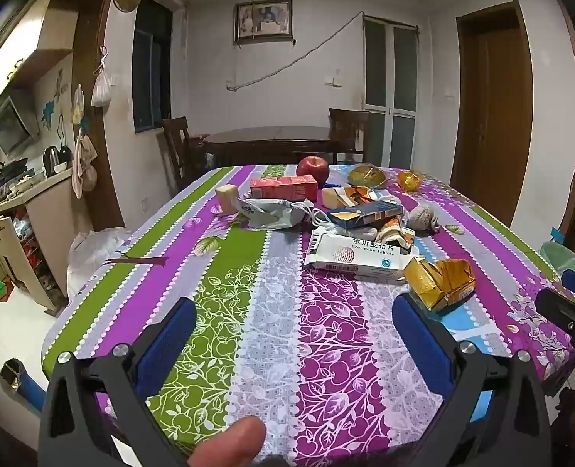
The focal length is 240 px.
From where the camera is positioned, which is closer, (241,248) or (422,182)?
(241,248)

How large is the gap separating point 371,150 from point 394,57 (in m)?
1.189

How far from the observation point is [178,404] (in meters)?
0.127

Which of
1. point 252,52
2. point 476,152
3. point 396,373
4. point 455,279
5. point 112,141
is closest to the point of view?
point 396,373

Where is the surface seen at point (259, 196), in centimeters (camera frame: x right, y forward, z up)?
(-5.5, 45.6, 7.1)

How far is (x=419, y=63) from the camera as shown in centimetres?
185.6

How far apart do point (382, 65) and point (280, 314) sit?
2800 millimetres

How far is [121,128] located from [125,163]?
0.265 metres

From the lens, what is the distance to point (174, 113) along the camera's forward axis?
2.129 metres

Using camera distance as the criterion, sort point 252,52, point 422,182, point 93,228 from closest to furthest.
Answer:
point 422,182
point 93,228
point 252,52

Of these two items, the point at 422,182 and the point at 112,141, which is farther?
the point at 112,141

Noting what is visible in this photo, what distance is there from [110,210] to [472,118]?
312.4 centimetres

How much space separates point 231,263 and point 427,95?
2.904 metres

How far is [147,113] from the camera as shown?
5.324ft

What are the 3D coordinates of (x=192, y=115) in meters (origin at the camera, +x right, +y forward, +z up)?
(-1.055, 2.231, 1.294)

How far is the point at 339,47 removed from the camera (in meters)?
1.867

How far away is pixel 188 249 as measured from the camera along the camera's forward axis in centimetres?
31.9

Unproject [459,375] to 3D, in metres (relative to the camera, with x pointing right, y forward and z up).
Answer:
(0.053, 0.049, -0.044)

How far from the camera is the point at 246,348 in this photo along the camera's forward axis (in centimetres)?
18.0

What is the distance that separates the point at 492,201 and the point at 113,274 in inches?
98.00

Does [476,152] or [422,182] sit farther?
[476,152]

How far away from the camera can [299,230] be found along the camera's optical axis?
36.3 cm

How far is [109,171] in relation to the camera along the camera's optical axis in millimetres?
1170
